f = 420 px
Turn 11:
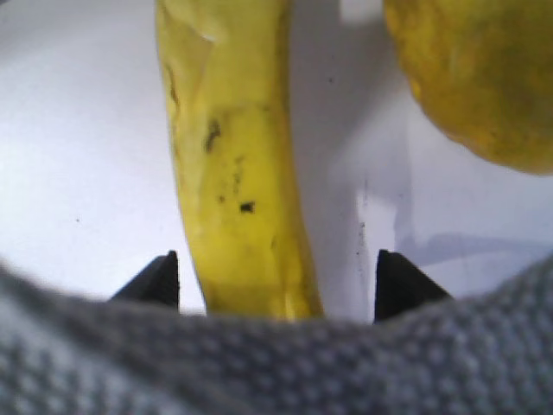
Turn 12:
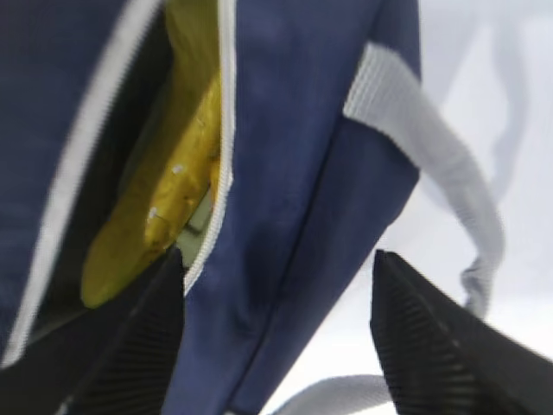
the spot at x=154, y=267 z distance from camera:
0.107 metres
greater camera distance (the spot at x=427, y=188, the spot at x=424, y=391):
the spot at x=427, y=188
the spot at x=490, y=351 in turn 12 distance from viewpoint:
0.073 metres
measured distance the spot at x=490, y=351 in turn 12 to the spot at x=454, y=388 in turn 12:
0.009 metres
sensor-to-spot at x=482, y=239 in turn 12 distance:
0.265 metres
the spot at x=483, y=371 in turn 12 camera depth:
0.066 metres
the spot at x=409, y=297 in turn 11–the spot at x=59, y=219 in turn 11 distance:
0.121 metres
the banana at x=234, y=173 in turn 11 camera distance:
0.102 metres
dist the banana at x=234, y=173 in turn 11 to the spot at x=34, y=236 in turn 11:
0.094 metres
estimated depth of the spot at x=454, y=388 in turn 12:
0.070 metres
